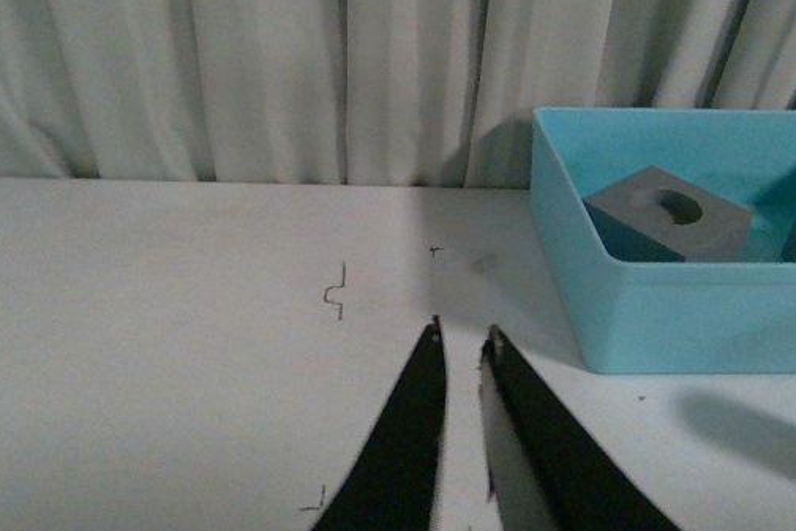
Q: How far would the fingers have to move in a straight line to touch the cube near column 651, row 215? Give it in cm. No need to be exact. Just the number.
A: 40
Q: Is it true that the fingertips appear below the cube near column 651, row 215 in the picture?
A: yes
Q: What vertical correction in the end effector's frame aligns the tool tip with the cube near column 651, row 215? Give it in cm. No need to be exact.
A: 17 down
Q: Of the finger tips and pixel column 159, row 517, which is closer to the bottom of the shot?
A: pixel column 159, row 517
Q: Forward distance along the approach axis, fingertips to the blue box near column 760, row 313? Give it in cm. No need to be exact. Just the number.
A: 23
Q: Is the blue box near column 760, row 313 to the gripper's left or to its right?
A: right
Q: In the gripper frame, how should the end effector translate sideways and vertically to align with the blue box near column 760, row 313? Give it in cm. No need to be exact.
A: 23 right, 19 down
